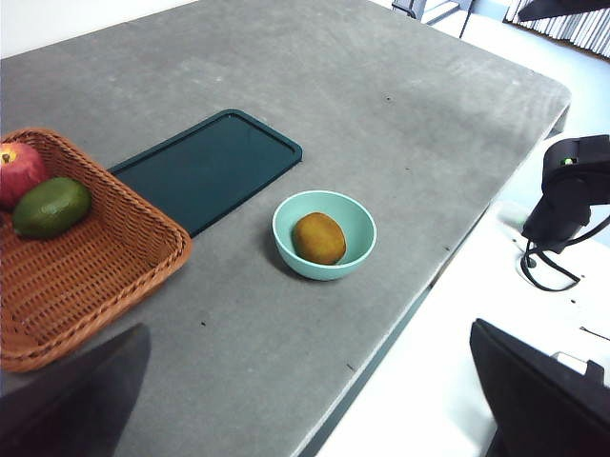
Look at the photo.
How far is the green fruit seen at (58, 202) from where the picture was taken (centimetres)? Roughly is fine.
47 cm.

Can the hand, opened 5 cm, get around the mint-green bowl? Answer yes or no.
No.

